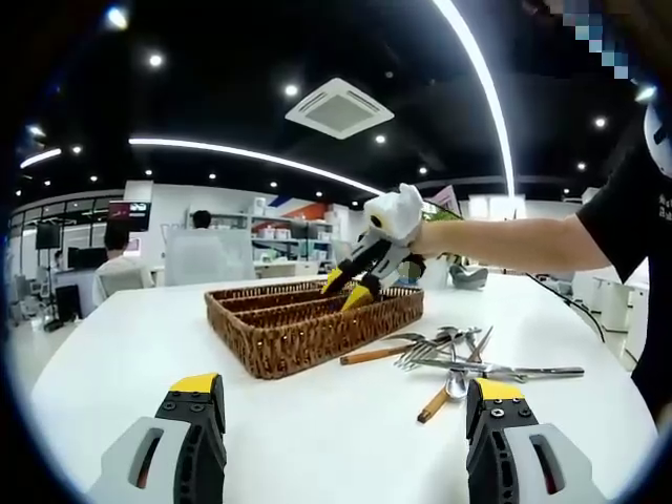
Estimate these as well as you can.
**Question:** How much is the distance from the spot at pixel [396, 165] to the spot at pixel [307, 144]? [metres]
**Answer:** 1.71 meters.

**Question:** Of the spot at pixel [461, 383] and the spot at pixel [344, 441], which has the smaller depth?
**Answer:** The spot at pixel [344, 441].

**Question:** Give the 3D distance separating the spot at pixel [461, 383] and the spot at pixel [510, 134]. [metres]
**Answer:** 3.51 meters.

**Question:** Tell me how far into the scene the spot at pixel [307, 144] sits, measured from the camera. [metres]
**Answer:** 2.94 meters.

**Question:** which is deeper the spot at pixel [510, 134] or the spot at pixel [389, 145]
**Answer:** The spot at pixel [389, 145].

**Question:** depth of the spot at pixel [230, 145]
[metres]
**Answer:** 2.61 meters.

